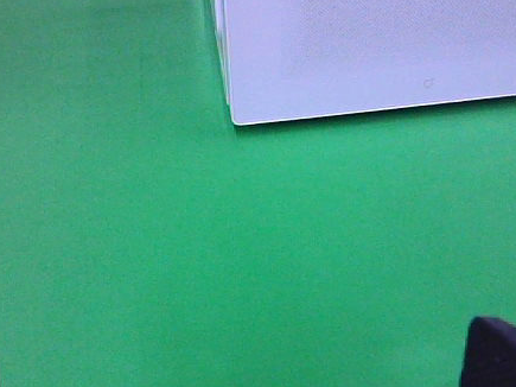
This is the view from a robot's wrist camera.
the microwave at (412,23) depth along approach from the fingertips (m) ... 0.414
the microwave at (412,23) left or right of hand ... right
